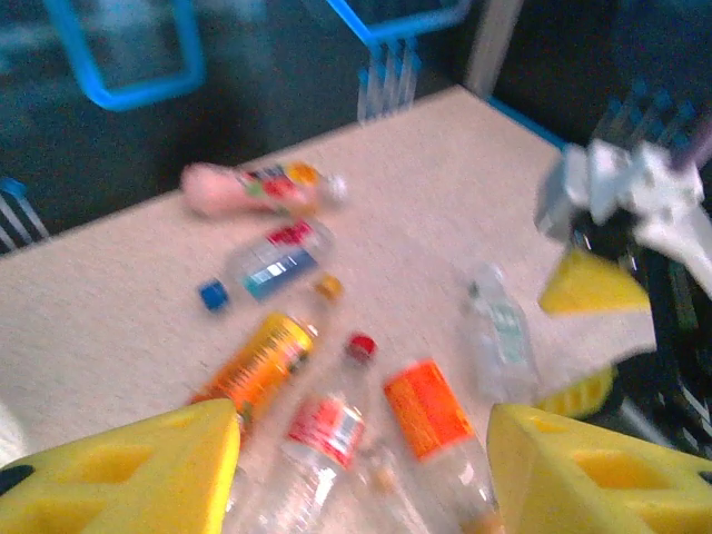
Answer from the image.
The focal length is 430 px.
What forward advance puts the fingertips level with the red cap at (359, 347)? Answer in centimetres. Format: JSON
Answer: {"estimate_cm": 28.1}
